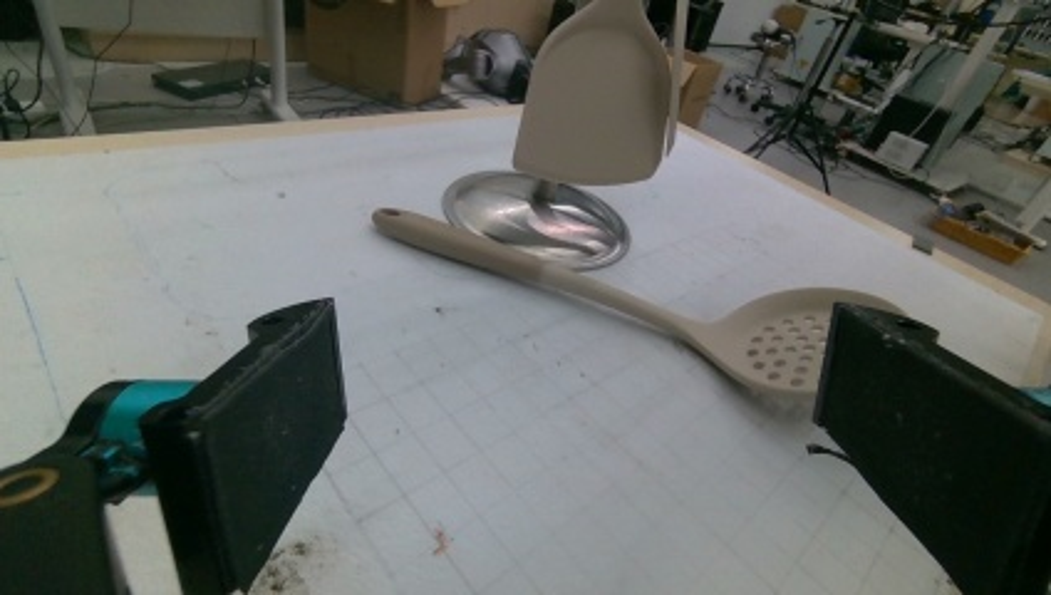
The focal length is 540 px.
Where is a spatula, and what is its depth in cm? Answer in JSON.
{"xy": [593, 130], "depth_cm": 32.4}
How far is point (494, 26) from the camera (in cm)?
278.6
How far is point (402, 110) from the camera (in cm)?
227.7
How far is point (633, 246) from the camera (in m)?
0.423
